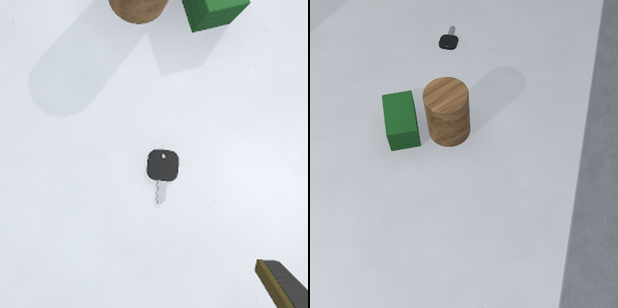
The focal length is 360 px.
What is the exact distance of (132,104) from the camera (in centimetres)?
30.4

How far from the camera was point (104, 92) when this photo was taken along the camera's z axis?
0.299m

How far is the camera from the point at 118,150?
0.972 feet

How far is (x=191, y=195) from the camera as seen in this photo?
1.011 feet

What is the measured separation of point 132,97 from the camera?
30.5 cm
